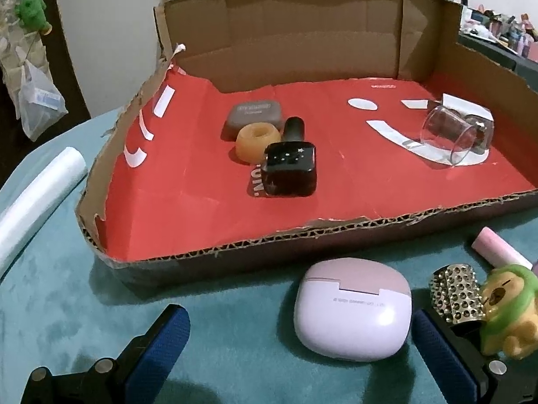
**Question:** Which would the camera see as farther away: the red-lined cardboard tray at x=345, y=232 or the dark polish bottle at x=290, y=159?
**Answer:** the dark polish bottle

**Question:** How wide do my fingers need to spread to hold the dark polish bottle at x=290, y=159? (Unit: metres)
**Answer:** approximately 0.033 m

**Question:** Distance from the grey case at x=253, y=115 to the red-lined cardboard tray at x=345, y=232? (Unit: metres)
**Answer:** approximately 0.157 m

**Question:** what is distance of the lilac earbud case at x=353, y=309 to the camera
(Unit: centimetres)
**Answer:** approximately 10.0 cm

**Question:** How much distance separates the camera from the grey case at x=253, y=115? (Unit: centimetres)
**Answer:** approximately 21.4 cm

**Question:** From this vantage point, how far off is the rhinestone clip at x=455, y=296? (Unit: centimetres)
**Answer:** approximately 10.7 cm

